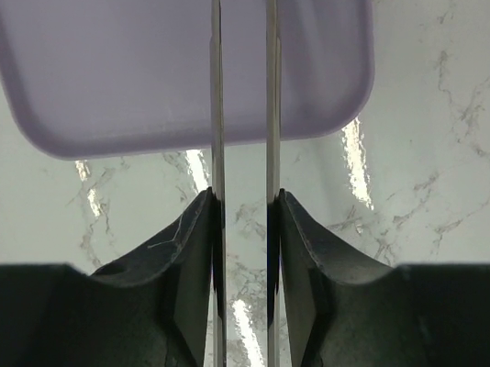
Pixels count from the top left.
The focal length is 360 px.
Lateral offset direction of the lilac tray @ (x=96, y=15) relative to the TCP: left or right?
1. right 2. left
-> 2
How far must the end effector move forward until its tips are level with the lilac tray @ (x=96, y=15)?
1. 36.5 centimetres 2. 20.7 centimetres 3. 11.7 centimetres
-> 3
